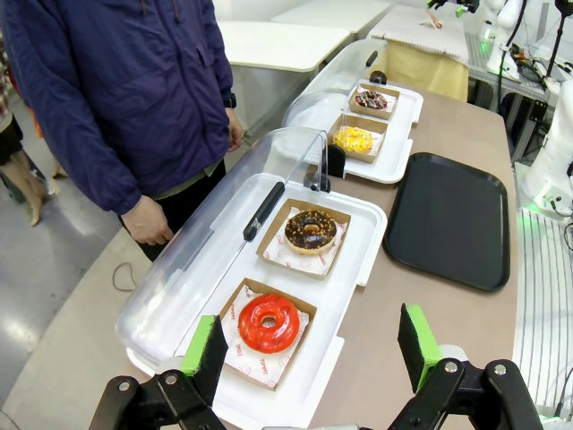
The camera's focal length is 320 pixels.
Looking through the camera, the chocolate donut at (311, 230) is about 583 mm away.
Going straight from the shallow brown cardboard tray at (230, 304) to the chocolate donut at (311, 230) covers 194 mm.
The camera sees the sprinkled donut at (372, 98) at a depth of 882 mm.
